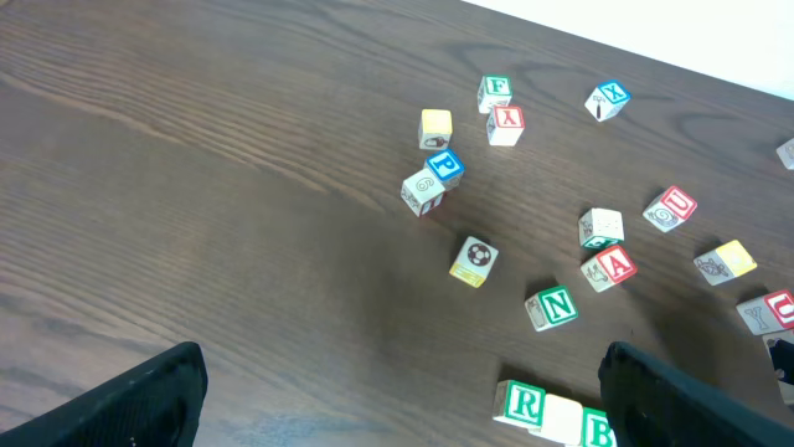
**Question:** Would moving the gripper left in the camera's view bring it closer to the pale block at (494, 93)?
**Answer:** no

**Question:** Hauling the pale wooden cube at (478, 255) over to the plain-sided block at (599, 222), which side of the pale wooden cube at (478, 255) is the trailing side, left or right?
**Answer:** left

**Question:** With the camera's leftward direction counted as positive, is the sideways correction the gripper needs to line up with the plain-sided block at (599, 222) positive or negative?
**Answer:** negative

